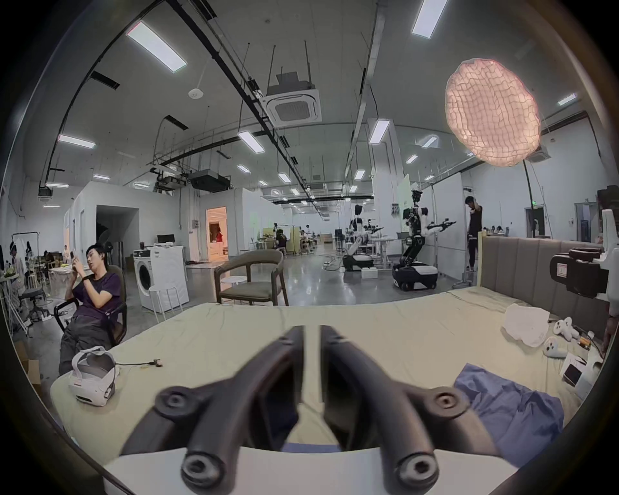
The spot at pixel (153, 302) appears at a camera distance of 5.3 feet.
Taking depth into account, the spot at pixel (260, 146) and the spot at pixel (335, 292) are 13.6 feet apart.
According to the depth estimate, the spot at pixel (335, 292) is 9.1 feet from the camera.
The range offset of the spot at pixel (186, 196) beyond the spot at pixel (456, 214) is 13.1 feet.
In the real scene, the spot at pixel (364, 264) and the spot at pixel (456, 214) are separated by 7.1 feet, point to point.
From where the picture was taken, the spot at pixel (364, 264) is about 12.8 feet away.
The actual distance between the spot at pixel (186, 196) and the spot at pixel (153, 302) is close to 20.9 feet.
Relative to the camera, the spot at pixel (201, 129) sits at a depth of 15.7 feet.
